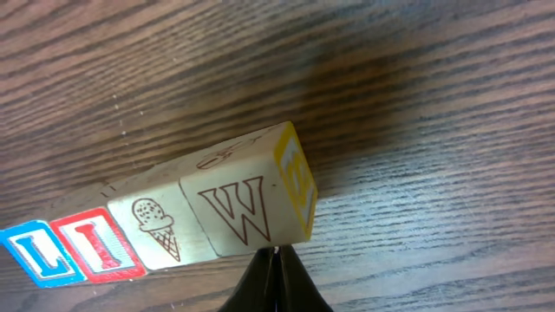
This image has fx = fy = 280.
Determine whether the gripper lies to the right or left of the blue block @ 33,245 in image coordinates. right
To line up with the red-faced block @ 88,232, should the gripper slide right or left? left
